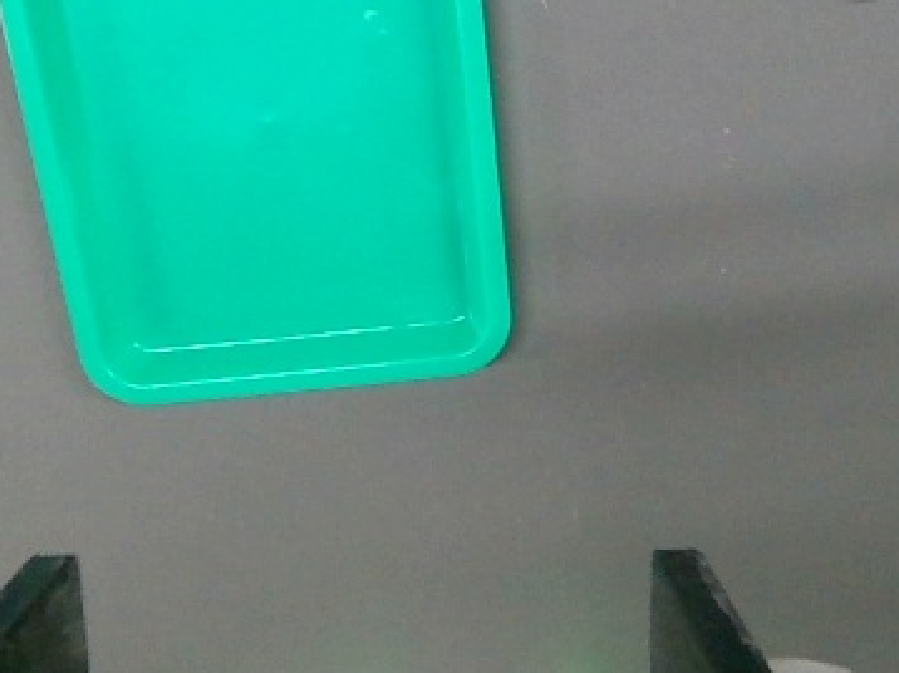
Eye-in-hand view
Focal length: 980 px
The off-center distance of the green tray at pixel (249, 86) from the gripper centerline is 97mm to the left.
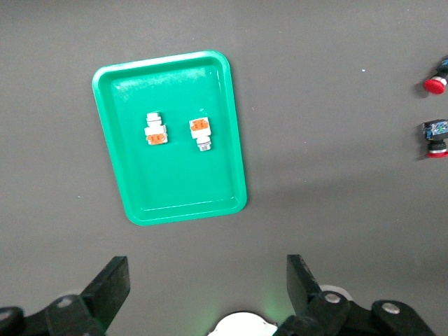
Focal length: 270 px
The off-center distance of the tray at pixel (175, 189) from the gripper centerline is 102mm to the left.
